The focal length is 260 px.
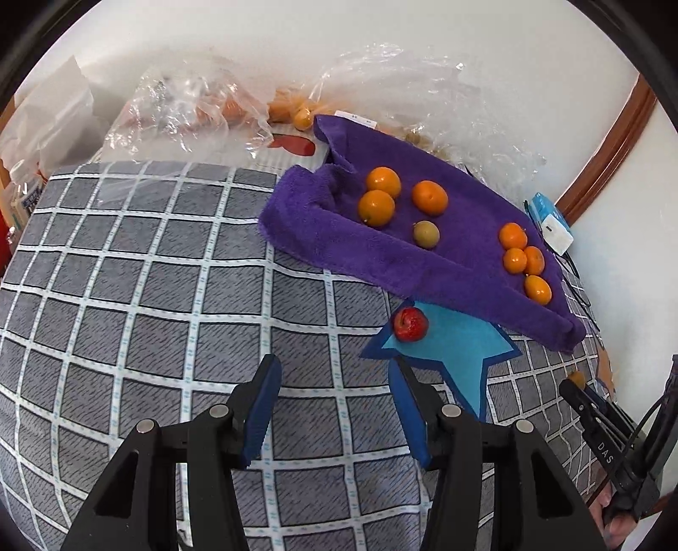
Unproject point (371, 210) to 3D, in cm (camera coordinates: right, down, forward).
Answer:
(3.0, -6.7, 20.0)

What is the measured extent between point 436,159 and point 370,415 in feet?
1.032

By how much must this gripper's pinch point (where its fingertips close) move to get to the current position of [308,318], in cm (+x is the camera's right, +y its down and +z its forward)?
(-1.6, -2.0, 2.9)

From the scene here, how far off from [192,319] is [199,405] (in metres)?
0.049

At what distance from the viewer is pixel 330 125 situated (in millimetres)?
247

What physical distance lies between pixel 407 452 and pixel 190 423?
118 millimetres

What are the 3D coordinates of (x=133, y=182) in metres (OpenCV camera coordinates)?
(-0.171, -0.095, 0.157)

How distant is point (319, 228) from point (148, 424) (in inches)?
5.50

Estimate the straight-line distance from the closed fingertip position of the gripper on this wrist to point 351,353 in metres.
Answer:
0.028

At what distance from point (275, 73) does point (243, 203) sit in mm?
274

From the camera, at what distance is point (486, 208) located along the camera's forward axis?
0.320 m

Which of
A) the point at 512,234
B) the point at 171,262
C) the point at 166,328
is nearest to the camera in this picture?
the point at 166,328

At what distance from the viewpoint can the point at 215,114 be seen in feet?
0.638

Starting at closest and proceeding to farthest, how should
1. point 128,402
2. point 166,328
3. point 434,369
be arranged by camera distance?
point 128,402 < point 166,328 < point 434,369

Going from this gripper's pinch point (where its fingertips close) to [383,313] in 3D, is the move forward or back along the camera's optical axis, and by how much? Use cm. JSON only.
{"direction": "forward", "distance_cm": 4.6}

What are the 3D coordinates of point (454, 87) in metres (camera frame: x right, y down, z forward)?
(0.197, -0.339, 0.290)

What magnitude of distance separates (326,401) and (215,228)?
138 millimetres

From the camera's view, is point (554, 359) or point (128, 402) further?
point (554, 359)

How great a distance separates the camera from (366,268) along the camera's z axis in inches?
7.00

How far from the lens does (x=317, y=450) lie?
0.117 meters

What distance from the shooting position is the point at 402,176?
29.1 cm

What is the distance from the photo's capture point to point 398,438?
0.131 meters

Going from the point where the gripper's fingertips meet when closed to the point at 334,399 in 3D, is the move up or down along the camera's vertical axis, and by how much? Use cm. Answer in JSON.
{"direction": "down", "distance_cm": 2.3}

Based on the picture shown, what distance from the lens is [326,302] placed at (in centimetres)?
16.9

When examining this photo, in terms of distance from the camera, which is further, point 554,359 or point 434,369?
point 554,359

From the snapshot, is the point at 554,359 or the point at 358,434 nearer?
the point at 358,434

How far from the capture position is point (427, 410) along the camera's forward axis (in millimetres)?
75
